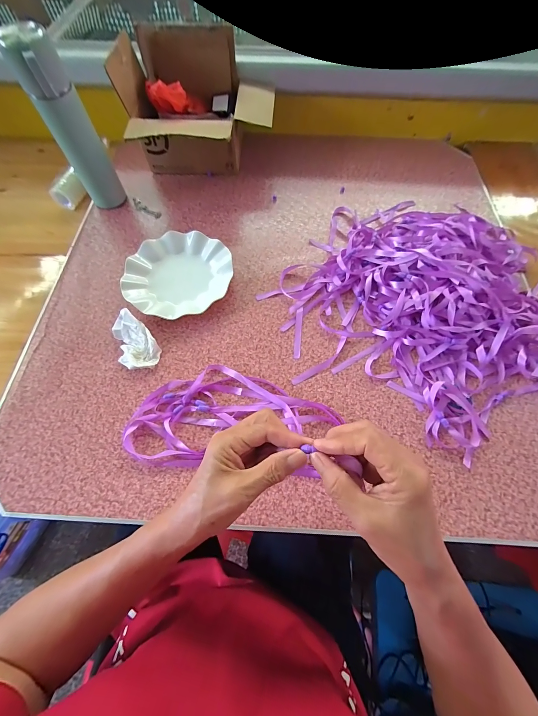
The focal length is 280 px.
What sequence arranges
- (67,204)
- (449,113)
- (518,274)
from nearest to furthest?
(518,274) < (67,204) < (449,113)

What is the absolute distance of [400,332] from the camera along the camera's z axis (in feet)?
1.447

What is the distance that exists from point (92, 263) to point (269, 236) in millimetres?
331

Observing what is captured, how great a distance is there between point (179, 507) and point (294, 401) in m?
0.207

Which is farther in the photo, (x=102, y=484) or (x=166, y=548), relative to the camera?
(x=102, y=484)

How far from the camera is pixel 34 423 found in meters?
0.395

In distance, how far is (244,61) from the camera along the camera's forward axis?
1.837 ft

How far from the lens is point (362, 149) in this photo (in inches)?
25.60

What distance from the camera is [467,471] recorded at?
1.209ft

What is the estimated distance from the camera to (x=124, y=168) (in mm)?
629

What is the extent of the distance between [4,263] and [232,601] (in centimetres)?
73.6

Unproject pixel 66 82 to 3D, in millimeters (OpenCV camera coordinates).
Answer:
(-296, -404, 407)

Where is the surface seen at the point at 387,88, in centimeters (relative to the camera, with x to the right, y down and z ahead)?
(27.1, -62.1, 63.9)

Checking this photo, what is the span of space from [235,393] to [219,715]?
0.960 feet

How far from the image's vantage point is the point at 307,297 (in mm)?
475

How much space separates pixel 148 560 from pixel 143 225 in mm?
554

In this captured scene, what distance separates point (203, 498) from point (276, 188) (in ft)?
1.997

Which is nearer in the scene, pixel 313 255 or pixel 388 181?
pixel 313 255

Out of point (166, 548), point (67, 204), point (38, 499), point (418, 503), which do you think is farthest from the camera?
point (67, 204)

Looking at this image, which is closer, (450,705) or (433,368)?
(450,705)

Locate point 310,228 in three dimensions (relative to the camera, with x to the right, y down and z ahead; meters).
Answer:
(0.081, -0.257, 0.550)

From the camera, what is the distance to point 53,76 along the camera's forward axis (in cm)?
38.5

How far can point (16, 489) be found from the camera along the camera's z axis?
361 mm
